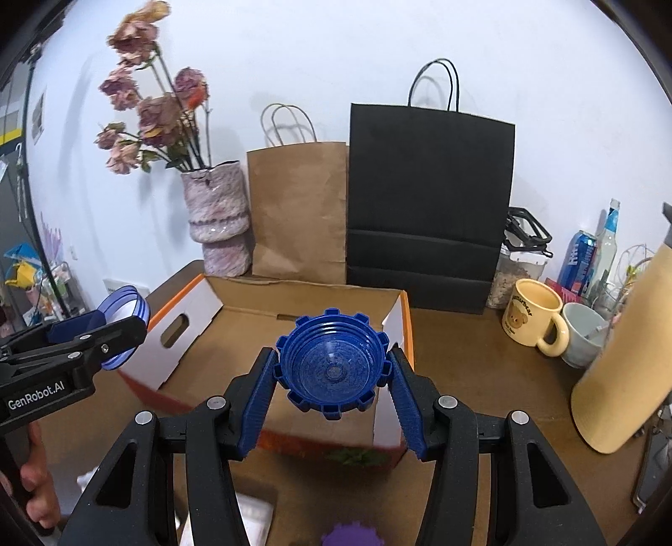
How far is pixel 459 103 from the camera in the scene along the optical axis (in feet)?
1.09

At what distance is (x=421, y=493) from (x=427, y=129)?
432mm

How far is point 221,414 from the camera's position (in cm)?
6.6

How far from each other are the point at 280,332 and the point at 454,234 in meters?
0.30

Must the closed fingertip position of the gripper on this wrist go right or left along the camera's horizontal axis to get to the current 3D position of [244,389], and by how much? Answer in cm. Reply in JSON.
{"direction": "left", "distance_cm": 3.1}

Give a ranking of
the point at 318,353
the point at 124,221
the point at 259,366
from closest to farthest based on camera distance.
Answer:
the point at 259,366
the point at 318,353
the point at 124,221

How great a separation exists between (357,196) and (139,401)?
16.90 inches

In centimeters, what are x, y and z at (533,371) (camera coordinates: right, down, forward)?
(29.3, 12.6, 27.5)

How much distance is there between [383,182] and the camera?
0.35 m

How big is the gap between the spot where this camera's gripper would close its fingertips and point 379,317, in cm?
25.5

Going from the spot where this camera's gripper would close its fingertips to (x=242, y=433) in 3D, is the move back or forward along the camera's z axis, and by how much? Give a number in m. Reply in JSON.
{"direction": "back", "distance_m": 0.067}

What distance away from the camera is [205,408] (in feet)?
0.22

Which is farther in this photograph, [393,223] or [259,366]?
[393,223]

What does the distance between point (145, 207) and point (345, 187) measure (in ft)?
2.05

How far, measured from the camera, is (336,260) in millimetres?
463

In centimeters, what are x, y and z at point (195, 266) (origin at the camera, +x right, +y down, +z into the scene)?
(-34.1, -4.6, 58.3)

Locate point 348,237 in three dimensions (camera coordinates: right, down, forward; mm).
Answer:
(26, -75, 402)

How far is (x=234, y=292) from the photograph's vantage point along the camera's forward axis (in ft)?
1.33

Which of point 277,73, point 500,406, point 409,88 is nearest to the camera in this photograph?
point 500,406

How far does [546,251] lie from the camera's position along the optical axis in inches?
12.87

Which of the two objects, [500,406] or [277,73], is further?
[277,73]

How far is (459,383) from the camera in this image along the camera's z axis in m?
0.28

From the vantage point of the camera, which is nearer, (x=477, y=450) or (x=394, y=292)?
(x=477, y=450)

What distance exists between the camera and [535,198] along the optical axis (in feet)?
1.23

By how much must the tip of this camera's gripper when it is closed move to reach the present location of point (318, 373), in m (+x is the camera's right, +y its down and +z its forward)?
(-0.007, 0.004, -0.014)

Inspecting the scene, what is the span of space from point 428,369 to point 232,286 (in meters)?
0.32

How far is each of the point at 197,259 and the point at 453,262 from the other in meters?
0.63
